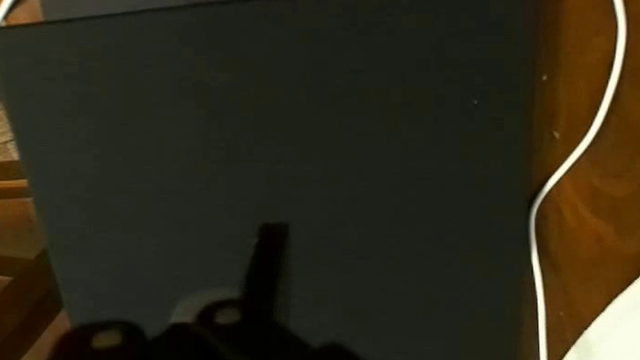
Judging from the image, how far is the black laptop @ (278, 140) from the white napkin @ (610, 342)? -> approximately 242 mm
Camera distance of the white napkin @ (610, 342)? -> approximately 392 mm
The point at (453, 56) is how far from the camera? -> approximately 292 mm
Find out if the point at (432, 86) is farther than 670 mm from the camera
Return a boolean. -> false
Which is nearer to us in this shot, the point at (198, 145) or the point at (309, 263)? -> the point at (198, 145)
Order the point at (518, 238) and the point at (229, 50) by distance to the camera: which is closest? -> the point at (229, 50)
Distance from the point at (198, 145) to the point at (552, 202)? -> approximately 193 mm
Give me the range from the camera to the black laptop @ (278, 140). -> approximately 291 mm
